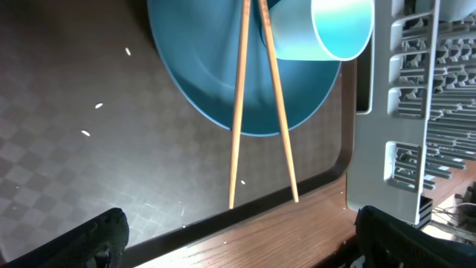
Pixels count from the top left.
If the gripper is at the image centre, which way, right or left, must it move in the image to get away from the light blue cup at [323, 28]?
Left.
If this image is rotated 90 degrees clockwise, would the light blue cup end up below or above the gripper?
Below.
